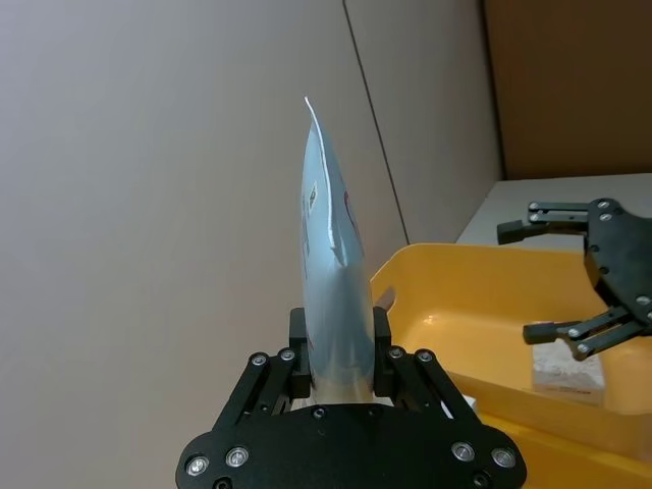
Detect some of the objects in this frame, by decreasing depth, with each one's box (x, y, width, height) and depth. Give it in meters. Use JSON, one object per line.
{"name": "yellow plastic bin", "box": [371, 243, 281, 246], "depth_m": 0.558}
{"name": "white packet", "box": [533, 339, 72, 67], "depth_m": 0.405}

